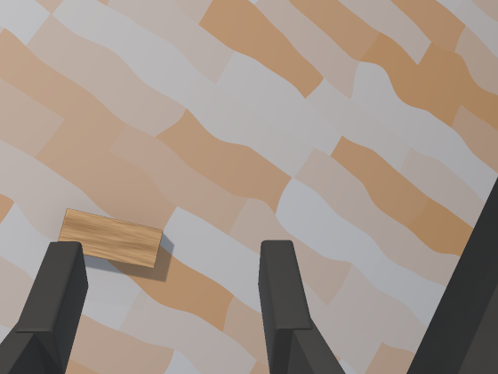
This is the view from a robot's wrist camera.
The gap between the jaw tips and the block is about 7.6 inches.
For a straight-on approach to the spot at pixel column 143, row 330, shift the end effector 1.4 inches left and 7.1 inches down.
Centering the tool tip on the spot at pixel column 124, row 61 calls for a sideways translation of 1.9 inches left.
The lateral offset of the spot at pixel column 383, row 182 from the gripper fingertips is 6.6 inches right.
